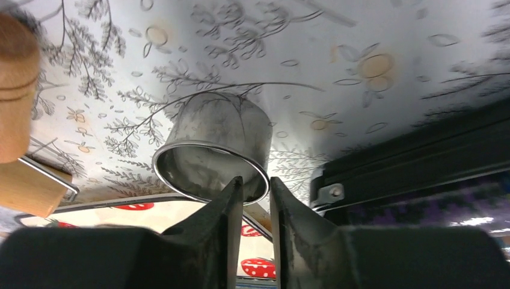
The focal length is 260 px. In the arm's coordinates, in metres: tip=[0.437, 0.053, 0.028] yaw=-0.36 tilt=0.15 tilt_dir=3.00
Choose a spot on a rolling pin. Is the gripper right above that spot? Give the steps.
Rolling pin: at (20, 56)
Where the gripper would land: (256, 179)
Offset right in the picture ≈ -0.099 m
Offset up in the picture ≈ 0.069 m
Picture right, in the arm's axes = (cos(yaw), sin(yaw)) = (cos(-0.36), sin(-0.36)) = (0.936, -0.352)
Picture up, in the arm's axes = (-sin(yaw), cos(yaw)) = (0.352, 0.936)
Move = offset right × picture right + offset up × picture up = -0.099 × (0.936, -0.352) + 0.069 × (0.352, 0.936) = (-0.068, 0.099) m
Target = tip + move = (0.437, 0.053) + (-0.068, 0.099) = (0.369, 0.152) m
Length of the move = √((-0.068)² + 0.099²) = 0.120 m
Lined up (within 0.02 m)? 0.120 ≥ 0.02, so no
